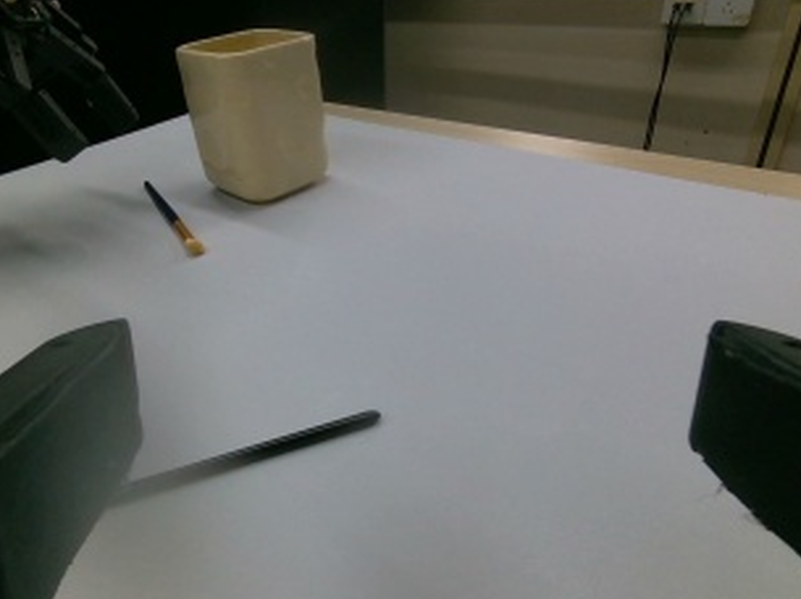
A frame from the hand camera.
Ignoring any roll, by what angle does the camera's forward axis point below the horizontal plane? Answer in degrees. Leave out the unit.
34
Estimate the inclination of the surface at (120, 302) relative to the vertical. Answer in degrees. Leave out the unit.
90
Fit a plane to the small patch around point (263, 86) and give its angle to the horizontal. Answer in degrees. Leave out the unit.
90
